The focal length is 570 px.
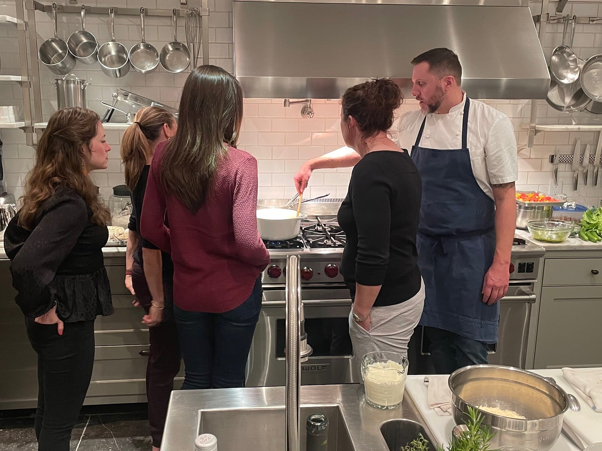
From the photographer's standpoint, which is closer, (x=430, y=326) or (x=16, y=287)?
(x=16, y=287)

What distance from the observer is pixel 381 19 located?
317cm

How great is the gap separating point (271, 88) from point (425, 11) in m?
1.03

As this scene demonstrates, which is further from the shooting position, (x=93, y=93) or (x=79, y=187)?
(x=93, y=93)

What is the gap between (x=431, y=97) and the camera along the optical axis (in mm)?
2404

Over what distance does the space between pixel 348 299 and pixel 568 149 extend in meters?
2.00

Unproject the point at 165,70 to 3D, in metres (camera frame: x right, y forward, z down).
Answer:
(-0.82, 3.44, -0.94)

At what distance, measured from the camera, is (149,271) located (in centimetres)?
238

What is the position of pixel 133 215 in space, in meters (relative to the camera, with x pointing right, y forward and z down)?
(-0.73, 2.47, -0.04)

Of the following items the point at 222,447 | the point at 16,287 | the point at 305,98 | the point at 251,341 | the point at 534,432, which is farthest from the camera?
the point at 305,98

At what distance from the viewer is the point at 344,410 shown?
1.43 metres

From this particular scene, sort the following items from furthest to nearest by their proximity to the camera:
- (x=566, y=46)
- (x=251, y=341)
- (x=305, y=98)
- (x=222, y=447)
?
1. (x=566, y=46)
2. (x=305, y=98)
3. (x=251, y=341)
4. (x=222, y=447)

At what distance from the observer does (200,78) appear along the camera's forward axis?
198 cm

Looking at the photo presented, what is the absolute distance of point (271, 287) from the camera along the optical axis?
9.68 ft

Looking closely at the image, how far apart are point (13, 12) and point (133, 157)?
1721mm

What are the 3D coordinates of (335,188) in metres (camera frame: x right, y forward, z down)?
(0.22, 3.76, -0.24)

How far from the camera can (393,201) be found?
1.95 m

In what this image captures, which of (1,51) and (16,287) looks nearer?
(16,287)

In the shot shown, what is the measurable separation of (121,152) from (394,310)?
129 centimetres

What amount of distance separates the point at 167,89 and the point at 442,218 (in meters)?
1.94

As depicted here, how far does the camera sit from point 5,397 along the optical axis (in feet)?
9.77

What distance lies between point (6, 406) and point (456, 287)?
2.38m

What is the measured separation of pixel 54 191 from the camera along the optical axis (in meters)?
1.96
